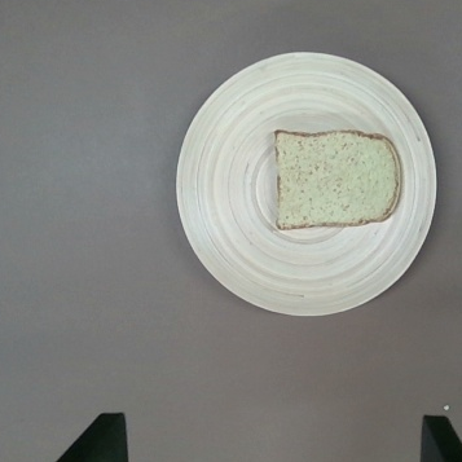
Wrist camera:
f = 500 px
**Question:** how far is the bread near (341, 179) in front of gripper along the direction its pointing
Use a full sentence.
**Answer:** Counting only the direction the gripper points, the bread near (341, 179) is ahead of the jaw tips by 42.9 centimetres.

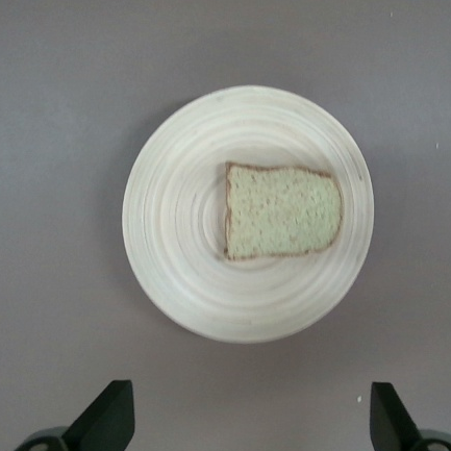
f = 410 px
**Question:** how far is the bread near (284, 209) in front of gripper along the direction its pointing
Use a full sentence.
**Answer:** Counting only the direction the gripper points, the bread near (284, 209) is ahead of the jaw tips by 33.5 centimetres.

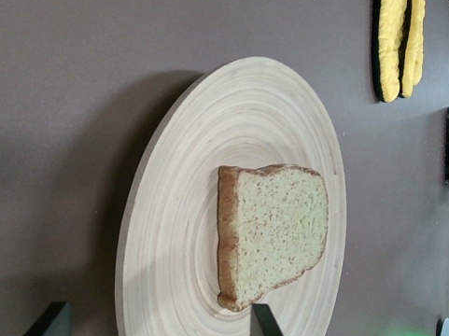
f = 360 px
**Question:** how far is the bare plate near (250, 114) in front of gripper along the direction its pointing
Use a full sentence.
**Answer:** Counting only the direction the gripper points, the bare plate near (250, 114) is ahead of the jaw tips by 14.6 centimetres.

